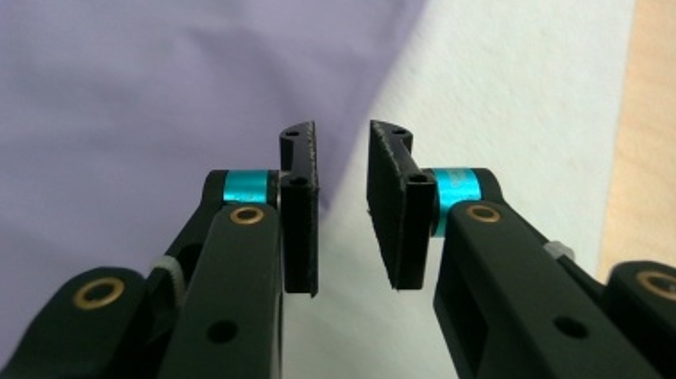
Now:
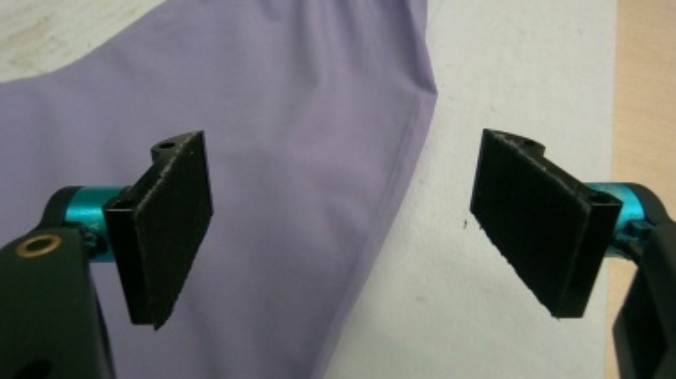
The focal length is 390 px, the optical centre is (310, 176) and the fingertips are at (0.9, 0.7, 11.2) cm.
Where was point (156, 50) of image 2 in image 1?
out of view
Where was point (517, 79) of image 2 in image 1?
out of view
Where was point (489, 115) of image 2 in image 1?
[491, 2]
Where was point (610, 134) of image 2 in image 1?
[629, 22]
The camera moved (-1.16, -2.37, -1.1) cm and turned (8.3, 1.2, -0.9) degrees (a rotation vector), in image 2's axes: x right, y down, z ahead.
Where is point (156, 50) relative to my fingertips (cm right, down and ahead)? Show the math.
Match in image 1: out of view, so can't triangulate
Estimated depth ≈ 24.2 cm
Right of the camera = (x − centre x) × depth ÷ focal length = (156 − 310) × 24.2 ÷ 390 = -9.6 cm
Down from the camera = (y − centre y) × depth ÷ focal length = (50 − 176) × 24.2 ÷ 390 = -7.8 cm
Offset = (right, down, depth) − fingertips = (-9.6, -7.8, 24.2) − (0.9, 0.7, 11.2) = (-10.5, -8.5, 13.0) cm
If I closed now, would that point be between the fingertips? no
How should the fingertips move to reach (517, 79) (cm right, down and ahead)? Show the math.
Match in image 1: out of view, so can't triangulate
Estimated depth ≈ 24.2 cm
Right of the camera ≈ 13.0 cm
Down from the camera ≈ -6.1 cm
Offset = (right, down, depth) − fingertips = (13.0, -6.1, 24.2) − (0.9, 0.7, 11.2) = (12.1, -6.8, 13.0) cm
If I closed now, would that point be between the fingertips? no
